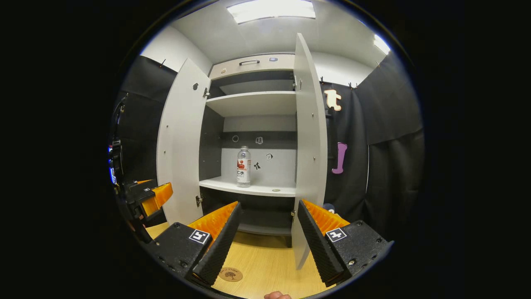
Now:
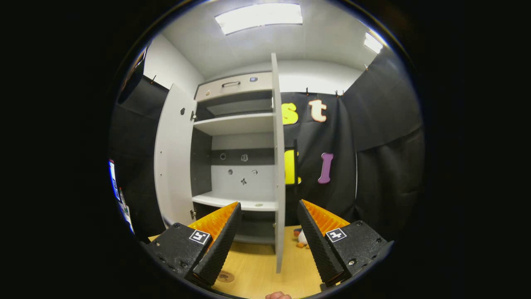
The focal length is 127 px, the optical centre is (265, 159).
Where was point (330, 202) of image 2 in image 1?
[342, 195]
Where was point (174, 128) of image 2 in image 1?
[183, 104]
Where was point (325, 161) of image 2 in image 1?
[339, 151]
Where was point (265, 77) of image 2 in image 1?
[286, 58]
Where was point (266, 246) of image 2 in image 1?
[280, 238]
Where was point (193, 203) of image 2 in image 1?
[200, 188]
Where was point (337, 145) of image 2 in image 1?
[350, 136]
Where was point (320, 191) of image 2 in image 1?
[333, 182]
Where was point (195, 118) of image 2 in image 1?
[208, 96]
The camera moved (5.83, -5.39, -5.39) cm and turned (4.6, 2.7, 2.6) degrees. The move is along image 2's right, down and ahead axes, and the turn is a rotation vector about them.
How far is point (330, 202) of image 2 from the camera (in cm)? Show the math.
Same point in image 1: (342, 195)
Lens distortion: too large to triangulate
Depth by eye ≈ 100.5 cm
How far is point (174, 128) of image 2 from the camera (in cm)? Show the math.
Same point in image 1: (183, 104)
Lens distortion: too large to triangulate
Depth by eye ≈ 43.6 cm
